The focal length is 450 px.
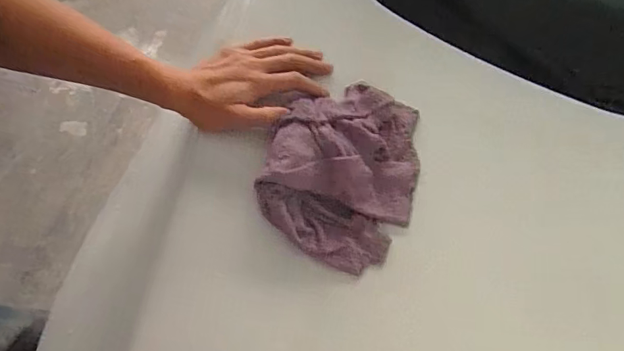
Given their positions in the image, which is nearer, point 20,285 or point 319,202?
point 319,202

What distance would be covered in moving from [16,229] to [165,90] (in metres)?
1.246

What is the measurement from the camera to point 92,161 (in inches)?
59.13

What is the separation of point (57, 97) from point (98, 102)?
126mm

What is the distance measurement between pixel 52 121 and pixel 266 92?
4.292 ft

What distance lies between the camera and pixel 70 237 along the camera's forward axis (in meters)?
1.415

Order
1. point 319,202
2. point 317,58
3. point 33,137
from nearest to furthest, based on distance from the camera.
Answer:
point 319,202 → point 317,58 → point 33,137

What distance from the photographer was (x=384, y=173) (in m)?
0.455

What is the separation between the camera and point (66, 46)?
399mm

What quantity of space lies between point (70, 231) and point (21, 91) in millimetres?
490

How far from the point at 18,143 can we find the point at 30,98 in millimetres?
155

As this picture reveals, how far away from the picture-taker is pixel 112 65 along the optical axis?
417 millimetres

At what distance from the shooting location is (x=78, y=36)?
1.298 feet

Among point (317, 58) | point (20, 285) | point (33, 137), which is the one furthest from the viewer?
point (33, 137)

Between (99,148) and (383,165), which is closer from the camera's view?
(383,165)

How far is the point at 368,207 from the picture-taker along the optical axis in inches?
17.42

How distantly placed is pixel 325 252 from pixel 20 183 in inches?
54.10

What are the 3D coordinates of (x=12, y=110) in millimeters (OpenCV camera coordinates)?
(-971, -212, 1469)

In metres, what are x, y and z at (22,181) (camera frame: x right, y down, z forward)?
(-0.918, 0.018, 1.437)

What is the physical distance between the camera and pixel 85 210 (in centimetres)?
146.0

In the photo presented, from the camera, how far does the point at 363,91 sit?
492 millimetres

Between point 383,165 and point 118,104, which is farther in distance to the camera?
point 118,104

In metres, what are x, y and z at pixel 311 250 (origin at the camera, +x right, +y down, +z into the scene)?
(-0.001, 0.071, 0.428)
